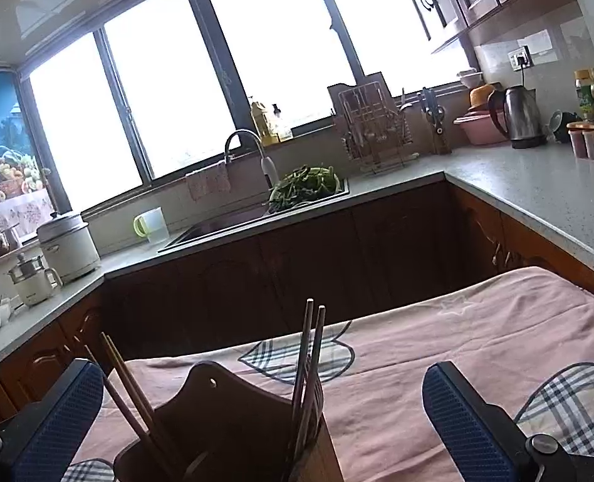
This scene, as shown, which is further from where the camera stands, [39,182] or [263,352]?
[39,182]

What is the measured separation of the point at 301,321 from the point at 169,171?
123.6cm

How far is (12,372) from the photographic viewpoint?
91.5 cm

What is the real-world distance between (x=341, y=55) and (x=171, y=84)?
3.172 ft

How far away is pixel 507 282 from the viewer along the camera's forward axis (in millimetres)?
537

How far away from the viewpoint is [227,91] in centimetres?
197.9

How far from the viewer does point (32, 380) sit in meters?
0.99

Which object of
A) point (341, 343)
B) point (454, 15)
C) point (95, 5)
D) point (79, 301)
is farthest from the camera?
point (95, 5)

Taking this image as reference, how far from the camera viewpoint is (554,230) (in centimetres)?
54.1

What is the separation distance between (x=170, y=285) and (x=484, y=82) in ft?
6.06

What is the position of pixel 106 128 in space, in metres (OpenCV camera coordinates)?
(-1.156, -0.709, 2.103)

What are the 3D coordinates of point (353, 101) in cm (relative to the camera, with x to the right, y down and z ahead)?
(25.3, -60.4, 158.8)

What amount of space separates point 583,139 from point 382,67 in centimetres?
127.4

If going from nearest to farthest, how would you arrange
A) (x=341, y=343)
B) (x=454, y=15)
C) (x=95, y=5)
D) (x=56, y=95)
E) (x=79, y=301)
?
(x=341, y=343), (x=454, y=15), (x=79, y=301), (x=95, y=5), (x=56, y=95)

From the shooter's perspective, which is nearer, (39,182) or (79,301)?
(79,301)

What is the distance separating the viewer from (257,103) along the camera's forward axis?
1.83m

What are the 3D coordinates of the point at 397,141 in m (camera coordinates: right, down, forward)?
(0.440, -0.428, 1.601)

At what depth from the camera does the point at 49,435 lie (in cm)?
6.9

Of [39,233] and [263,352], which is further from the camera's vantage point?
[39,233]

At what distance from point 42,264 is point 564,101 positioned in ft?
7.19

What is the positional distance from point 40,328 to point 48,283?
1.291 ft

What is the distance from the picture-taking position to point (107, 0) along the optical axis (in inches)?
71.12

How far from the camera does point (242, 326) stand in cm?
151.3
